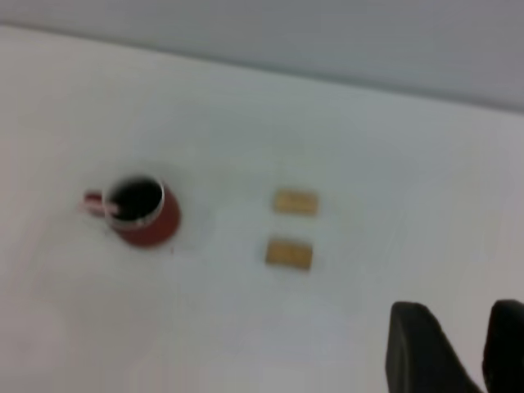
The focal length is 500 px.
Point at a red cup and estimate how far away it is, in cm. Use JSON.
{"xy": [139, 208], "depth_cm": 67.9}
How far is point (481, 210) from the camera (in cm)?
73.1
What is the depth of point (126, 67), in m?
0.846
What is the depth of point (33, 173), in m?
0.761
